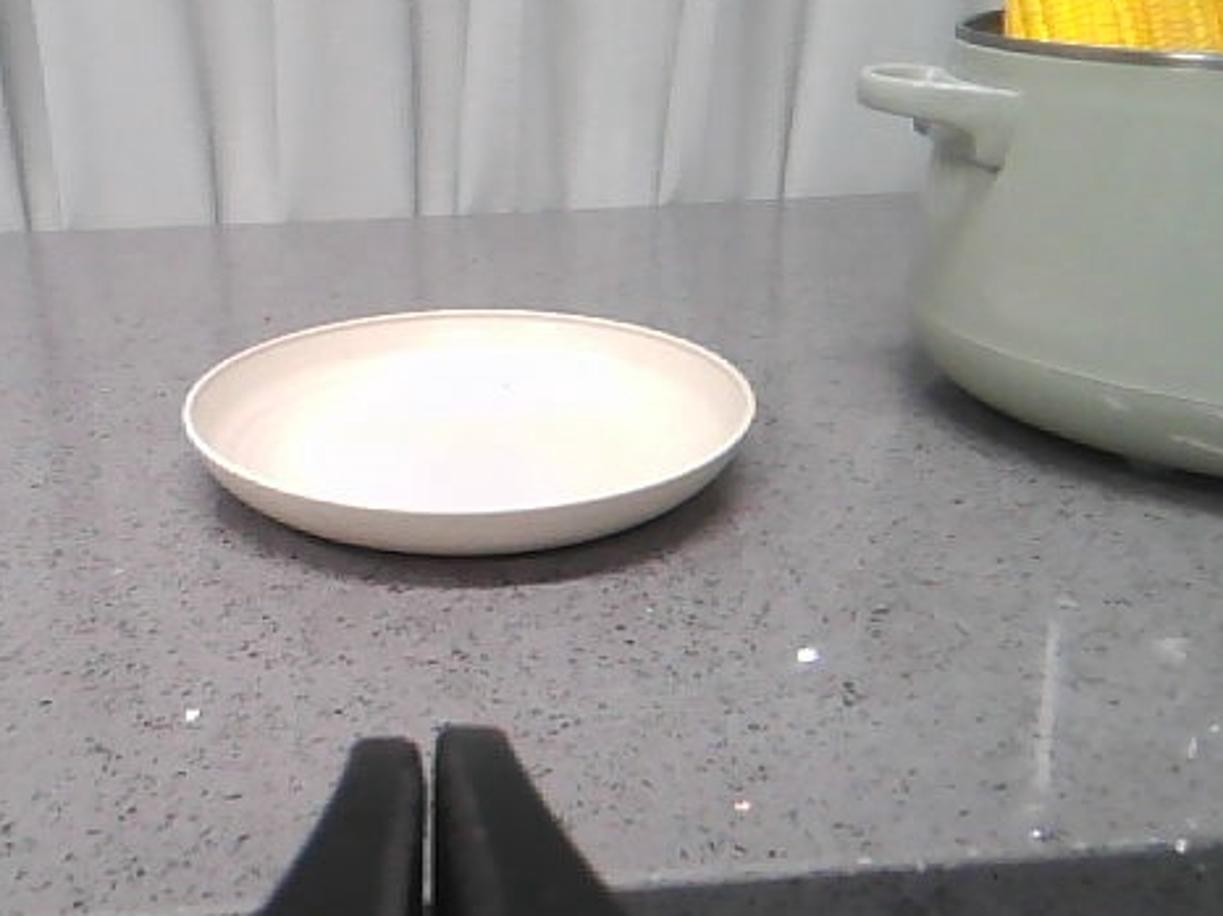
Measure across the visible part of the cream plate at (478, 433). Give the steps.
Actual size ≈ 18.6 cm
Endpoints: (187, 433), (744, 433)
Size in pixels = 744 - 187 = 557 px
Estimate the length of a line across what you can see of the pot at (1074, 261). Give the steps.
Actual size ≈ 12.5 cm
Endpoints: (1074, 45), (1074, 439)
Size in pixels = 439 - 45 = 394 px
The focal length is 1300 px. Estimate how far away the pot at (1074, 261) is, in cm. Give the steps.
Depth = focal length * actual size / size in pixels = 1300 * 12.5 / 394 = 41.2 cm
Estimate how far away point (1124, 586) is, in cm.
37.6
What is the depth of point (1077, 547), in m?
0.397
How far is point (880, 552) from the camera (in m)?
0.400
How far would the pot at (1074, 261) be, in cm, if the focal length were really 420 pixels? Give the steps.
Depth = focal length * actual size / size in pixels = 420 * 12.5 / 394 = 13.3 cm
